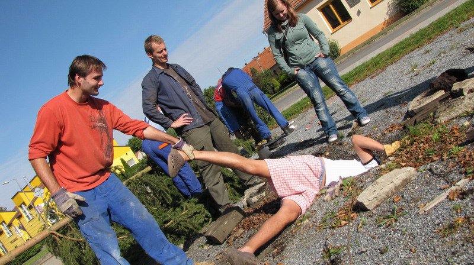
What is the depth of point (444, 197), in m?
2.71
